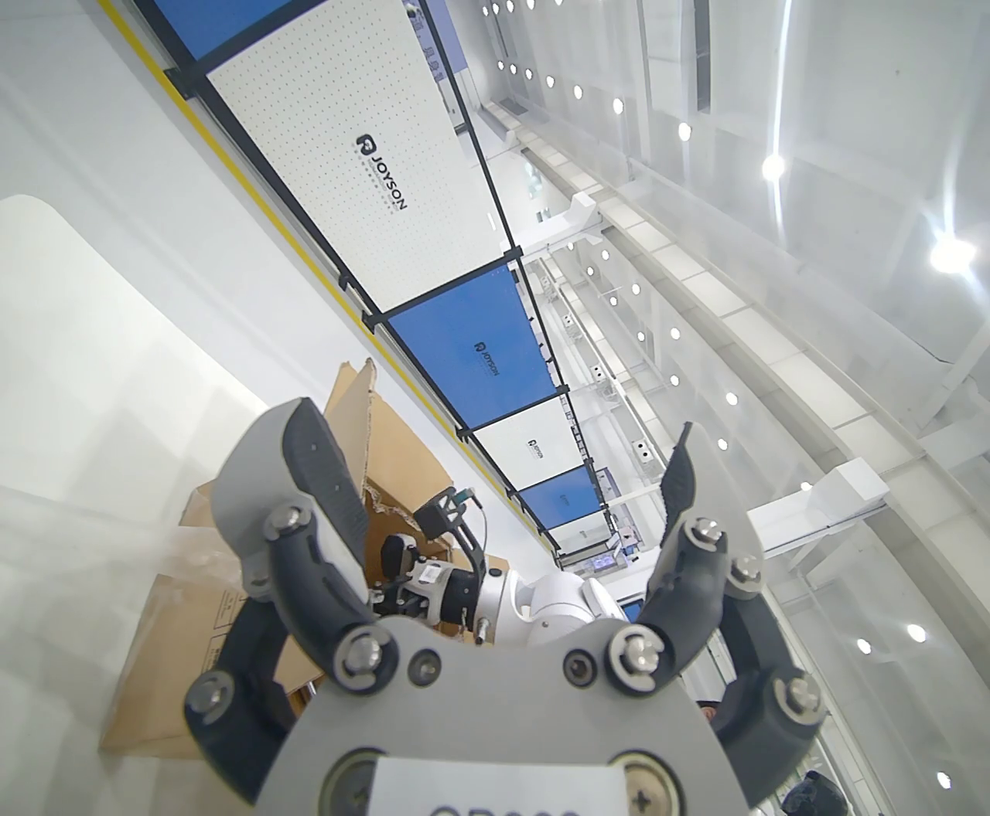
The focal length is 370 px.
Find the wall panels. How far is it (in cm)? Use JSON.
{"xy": [372, 178], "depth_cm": 196.5}
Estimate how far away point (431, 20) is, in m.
1.553
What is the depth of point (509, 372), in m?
3.198
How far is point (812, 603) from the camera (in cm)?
564.7
